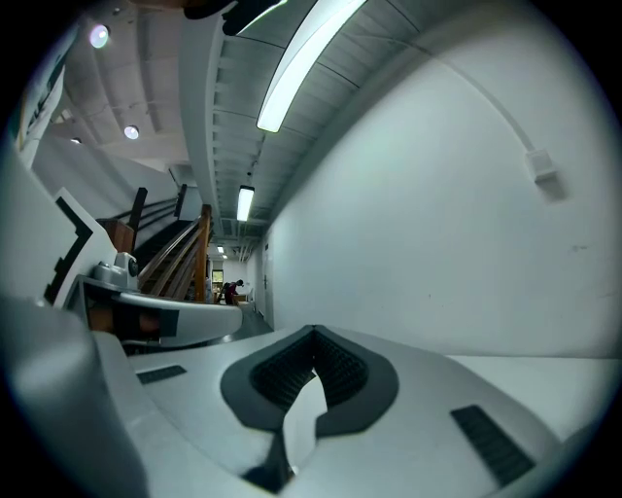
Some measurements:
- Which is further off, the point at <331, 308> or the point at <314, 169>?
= point at <314, 169>
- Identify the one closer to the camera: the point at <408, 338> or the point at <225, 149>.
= point at <408, 338>
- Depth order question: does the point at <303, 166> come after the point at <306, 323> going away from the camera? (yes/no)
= Yes.
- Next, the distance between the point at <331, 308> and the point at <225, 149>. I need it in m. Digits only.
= 2.11
